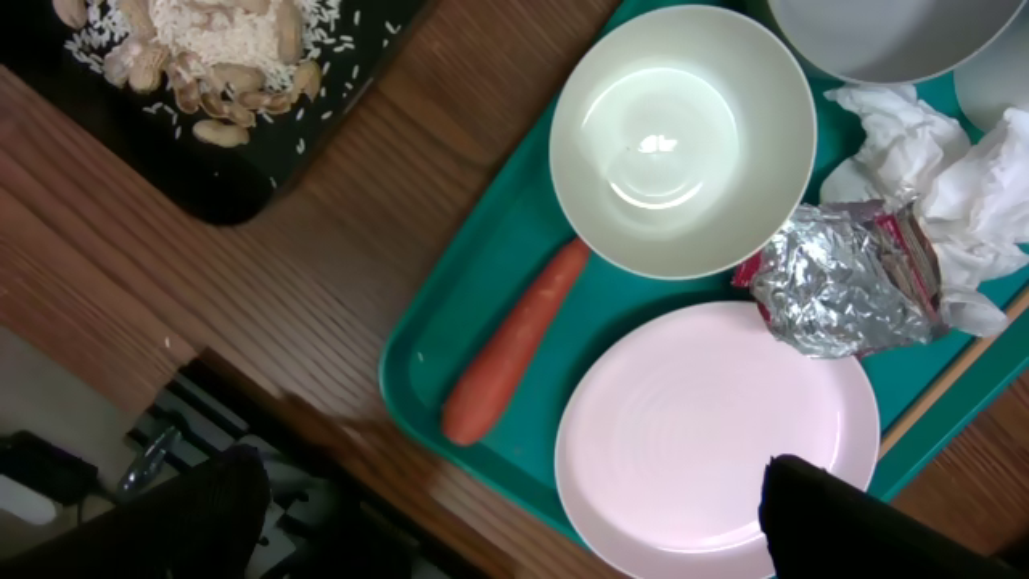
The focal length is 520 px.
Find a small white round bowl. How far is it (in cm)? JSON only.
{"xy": [684, 142], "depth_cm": 27.4}
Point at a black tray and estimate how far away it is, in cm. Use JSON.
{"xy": [222, 184], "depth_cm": 28.0}
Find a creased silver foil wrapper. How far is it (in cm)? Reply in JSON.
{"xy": [841, 312], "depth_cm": 25.3}
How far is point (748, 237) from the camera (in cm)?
24.9
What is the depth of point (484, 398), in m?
0.282
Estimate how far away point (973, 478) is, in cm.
33.0
